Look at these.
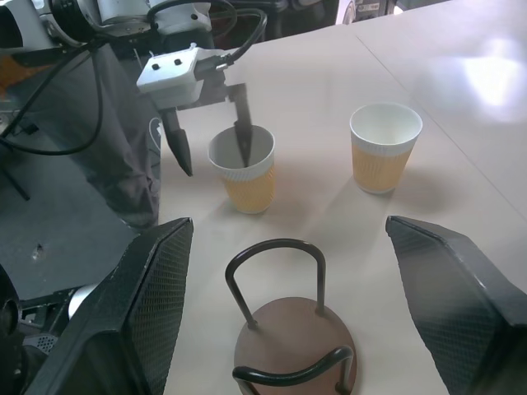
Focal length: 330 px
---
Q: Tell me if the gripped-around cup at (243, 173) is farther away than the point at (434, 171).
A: No
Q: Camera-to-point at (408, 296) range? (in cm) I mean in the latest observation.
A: 8.9 cm
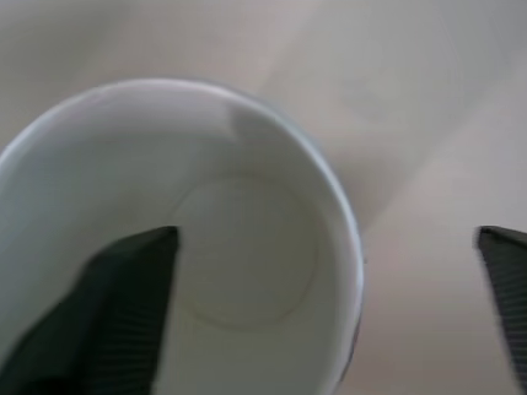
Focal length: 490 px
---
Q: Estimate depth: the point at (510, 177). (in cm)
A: 16.2 cm
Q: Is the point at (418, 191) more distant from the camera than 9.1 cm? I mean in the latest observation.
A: Yes
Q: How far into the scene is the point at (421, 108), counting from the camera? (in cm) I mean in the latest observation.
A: 16.7 cm
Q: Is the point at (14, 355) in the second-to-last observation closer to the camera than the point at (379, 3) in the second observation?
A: No
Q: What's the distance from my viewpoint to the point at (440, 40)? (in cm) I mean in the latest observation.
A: 16.6 cm
